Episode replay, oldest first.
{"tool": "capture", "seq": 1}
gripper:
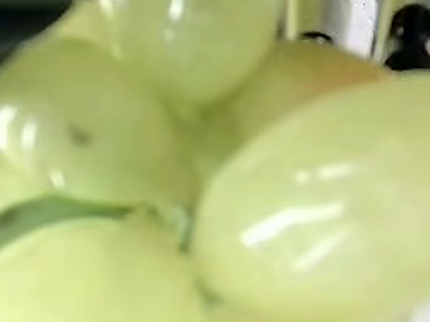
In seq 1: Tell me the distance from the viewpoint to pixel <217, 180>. around 8.3 centimetres
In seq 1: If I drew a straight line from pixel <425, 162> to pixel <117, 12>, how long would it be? around 4.8 centimetres
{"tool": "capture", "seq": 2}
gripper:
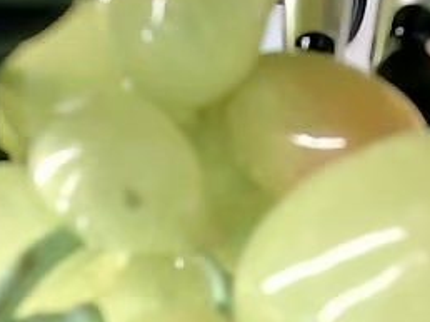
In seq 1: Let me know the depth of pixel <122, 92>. around 8.0 centimetres
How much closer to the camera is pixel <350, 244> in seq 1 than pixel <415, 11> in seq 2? 3.8 centimetres
